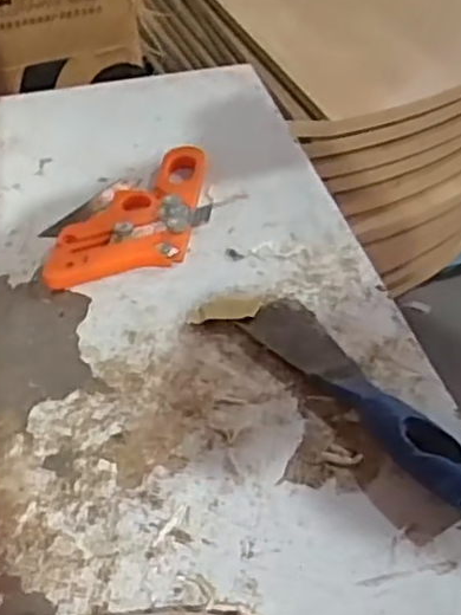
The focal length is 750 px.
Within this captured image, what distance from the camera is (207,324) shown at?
473mm

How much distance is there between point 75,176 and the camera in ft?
2.06

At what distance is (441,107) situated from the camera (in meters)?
0.92

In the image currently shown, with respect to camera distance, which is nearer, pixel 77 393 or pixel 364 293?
pixel 77 393

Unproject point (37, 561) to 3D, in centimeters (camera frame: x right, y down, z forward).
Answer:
(-9.4, 12.3, 35.3)

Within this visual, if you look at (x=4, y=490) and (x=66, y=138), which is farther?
(x=66, y=138)

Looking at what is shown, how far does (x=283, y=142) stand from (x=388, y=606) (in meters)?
0.43

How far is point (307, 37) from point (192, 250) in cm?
62.7

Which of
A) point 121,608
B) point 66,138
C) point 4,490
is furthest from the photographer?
point 66,138

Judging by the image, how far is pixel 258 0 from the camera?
3.744 ft

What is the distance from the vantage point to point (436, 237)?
1.04 metres

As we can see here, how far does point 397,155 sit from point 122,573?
693 millimetres

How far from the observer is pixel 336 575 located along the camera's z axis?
0.34m

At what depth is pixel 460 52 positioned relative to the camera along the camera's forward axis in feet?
3.50

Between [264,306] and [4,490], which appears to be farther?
[264,306]

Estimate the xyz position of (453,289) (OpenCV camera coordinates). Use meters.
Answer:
(0.379, -0.030, 1.302)

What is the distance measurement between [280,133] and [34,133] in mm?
220

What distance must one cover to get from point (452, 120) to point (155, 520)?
0.73 metres

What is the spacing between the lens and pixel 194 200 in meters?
0.59

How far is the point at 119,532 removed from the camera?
1.191 ft

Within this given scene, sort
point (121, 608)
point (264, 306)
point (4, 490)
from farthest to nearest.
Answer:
point (264, 306) → point (4, 490) → point (121, 608)

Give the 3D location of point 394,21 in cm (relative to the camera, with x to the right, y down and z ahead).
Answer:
(22.3, -38.9, 106.3)

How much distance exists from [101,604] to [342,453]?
0.476 feet
